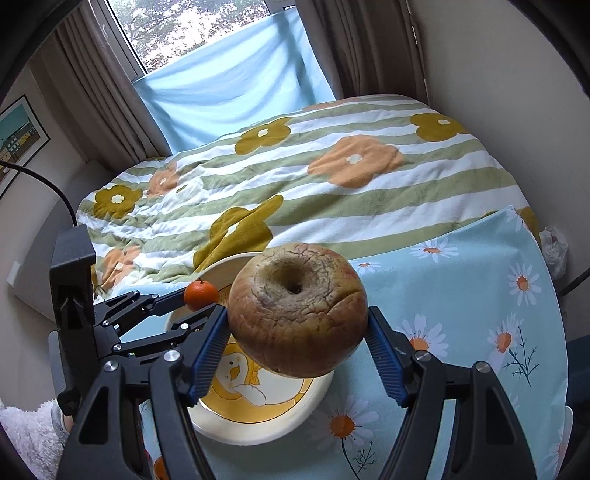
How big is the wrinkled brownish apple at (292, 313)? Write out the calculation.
Actual span ~ 6.4 cm
Opposite edges: (245, 352), (351, 266)
Span in pixels = sqrt((351 - 245)**2 + (352 - 266)**2) = 136 px
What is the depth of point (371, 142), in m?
0.64
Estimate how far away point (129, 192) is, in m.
0.98
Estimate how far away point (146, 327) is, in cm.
28.5
